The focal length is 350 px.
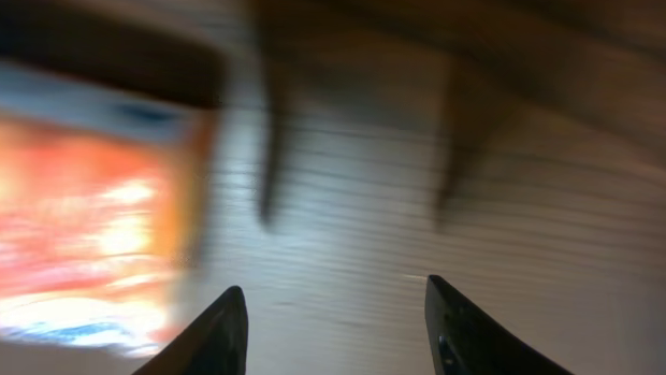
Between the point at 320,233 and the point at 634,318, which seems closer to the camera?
the point at 320,233

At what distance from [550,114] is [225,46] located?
0.086 metres

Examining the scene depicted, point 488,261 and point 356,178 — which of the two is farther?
point 488,261

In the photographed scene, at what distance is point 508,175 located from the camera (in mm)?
104

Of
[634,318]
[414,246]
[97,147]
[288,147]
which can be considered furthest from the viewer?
[634,318]

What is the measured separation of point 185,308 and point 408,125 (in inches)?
4.22

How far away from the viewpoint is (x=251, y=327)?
14.0cm

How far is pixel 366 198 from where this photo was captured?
4.21 inches

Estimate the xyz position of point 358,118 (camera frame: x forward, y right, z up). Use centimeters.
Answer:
(9.3, 0.7, 1.8)

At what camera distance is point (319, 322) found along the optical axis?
0.140 m

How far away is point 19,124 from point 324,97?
66 millimetres

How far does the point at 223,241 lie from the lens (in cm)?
11.5

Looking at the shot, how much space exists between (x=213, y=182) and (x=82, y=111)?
0.124ft

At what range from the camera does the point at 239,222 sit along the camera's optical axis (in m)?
0.111

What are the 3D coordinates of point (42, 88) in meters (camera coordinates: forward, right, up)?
(0.072, -0.062, 0.021)

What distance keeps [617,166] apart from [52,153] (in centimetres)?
14.6

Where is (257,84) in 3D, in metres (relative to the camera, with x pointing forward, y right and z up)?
(0.087, -0.019, 0.026)

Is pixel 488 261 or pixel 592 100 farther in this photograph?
pixel 488 261

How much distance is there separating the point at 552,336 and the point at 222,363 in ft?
0.458

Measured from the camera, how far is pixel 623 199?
110 millimetres

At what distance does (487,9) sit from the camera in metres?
0.079

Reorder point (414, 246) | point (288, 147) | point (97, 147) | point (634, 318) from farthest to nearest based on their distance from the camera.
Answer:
point (634, 318), point (414, 246), point (288, 147), point (97, 147)

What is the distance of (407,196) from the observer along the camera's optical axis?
0.351 ft
